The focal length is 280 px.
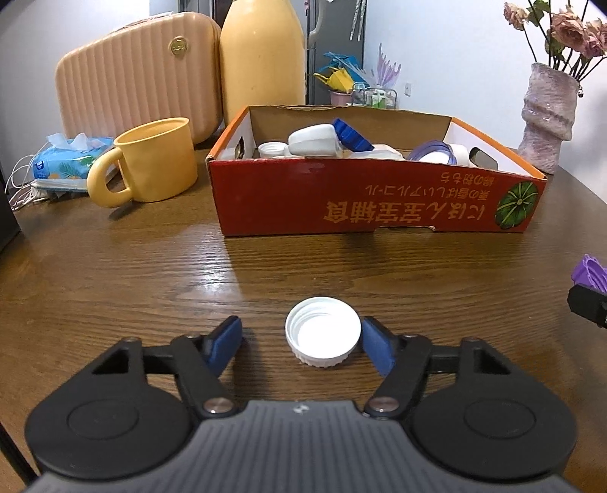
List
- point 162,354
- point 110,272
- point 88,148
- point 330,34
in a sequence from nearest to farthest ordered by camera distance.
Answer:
point 162,354, point 110,272, point 88,148, point 330,34

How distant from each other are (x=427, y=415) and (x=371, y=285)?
0.145 meters

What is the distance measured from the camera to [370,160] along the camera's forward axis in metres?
0.193

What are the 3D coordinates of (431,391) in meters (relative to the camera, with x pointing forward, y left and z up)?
(0.129, -0.070, -0.075)

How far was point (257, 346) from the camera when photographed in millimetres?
158

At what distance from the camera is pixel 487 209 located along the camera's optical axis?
22.6 centimetres

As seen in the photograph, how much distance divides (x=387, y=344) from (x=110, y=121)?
0.506 meters

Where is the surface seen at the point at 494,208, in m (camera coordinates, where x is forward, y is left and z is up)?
(0.226, -0.185, 0.043)

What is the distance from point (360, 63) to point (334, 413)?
3111 millimetres

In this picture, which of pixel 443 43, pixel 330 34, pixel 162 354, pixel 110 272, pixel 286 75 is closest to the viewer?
pixel 162 354

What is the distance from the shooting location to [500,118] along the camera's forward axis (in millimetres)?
792

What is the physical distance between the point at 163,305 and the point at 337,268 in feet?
0.424

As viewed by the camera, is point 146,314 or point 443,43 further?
point 443,43

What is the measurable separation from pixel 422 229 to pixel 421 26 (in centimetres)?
172.0

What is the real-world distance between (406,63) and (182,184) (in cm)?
186.7

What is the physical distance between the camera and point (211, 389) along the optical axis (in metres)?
0.066

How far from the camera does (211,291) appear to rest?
0.627 feet

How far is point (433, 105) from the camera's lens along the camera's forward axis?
1286 mm

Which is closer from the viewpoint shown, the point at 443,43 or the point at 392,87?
the point at 443,43

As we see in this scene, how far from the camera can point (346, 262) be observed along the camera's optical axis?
0.704ft

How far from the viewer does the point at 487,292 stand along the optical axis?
0.187m

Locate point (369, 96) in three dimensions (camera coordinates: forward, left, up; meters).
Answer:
(1.709, -0.462, 1.088)

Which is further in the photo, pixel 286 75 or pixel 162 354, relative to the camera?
pixel 286 75
